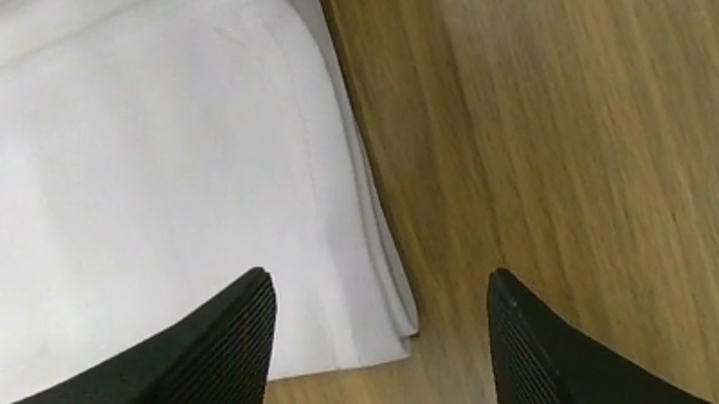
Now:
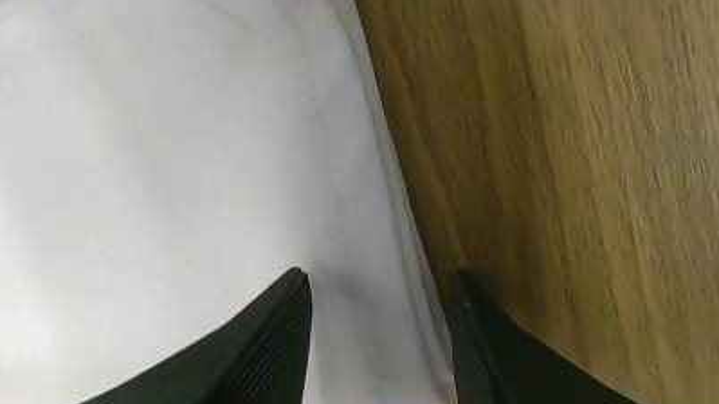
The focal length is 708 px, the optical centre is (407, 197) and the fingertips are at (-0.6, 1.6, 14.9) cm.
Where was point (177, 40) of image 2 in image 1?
[187, 63]
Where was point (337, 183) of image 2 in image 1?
[312, 178]
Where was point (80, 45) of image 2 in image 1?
[113, 75]
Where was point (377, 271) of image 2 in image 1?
[346, 253]
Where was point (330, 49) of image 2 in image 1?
[306, 64]
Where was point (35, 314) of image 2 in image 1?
[72, 303]
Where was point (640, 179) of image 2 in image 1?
[553, 171]
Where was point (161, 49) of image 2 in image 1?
[175, 72]
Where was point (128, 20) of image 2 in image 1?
[151, 51]
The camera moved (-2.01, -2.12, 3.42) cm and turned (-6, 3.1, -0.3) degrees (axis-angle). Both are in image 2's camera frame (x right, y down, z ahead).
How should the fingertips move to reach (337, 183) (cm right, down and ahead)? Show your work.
Same point in image 1: (312, 178)
Lens distortion: small
Corrected for the turn = (312, 178) rotated by (6, -3.1, 0.3) degrees = (272, 102)
Parallax in y = 102 − 183 = -81 px
Pixels from centre = 102 − 197 = -95 px
Depth = (focal length × move down − pixels from centre × move ahead) ÷ parallax = (708 × (-2.12) − (-95) × 3.42) ÷ (-81) = (-1500.96 − (-324.9)) ÷ (-81) = -1176.06 ÷ (-81) = 14.5 cm
Right of the camera = (x − centre x) × depth ÷ focal length = (337 − 407) × 14.5 ÷ 708 = -1.4 cm
Down from the camera = (y − centre y) × depth ÷ focal length = (183 − 197) × 14.5 ÷ 708 = -0.3 cm
From the fingertips = (right, down, depth) − fingertips = (-1.4, -0.3, 14.5) − (-0.6, 1.6, 14.9) = (-0.8, -1.9, -0.4) cm
Would closing now pinch that exact spot? maybe
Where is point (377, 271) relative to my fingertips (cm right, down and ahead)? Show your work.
Same point in image 1: (346, 253)
Lens distortion: small
Corrected for the turn = (346, 253) rotated by (6, -3.1, 0.3) degrees = (307, 178)
Parallax in y = 178 − 271 = -93 px
Pixels from centre = 178 − 197 = -19 px
Depth = (focal length × move down − pixels from centre × move ahead) ÷ parallax = (708 × (-2.12) − (-19) × 3.42) ÷ (-93) = (-1500.96 − (-64.98)) ÷ (-93) = -1435.98 ÷ (-93) = 15.4 cm
Right of the camera = (x − centre x) × depth ÷ focal length = (377 − 407) × 15.4 ÷ 708 = -0.7 cm
Down from the camera = (y − centre y) × depth ÷ focal length = (271 − 197) × 15.4 ÷ 708 = 1.6 cm
From the fingertips = (right, down, depth) − fingertips = (-0.7, 1.6, 15.4) − (-0.6, 1.6, 14.9) = (-0.1, 0.0, 0.5) cm
Would closing now pinch that exact spot? yes
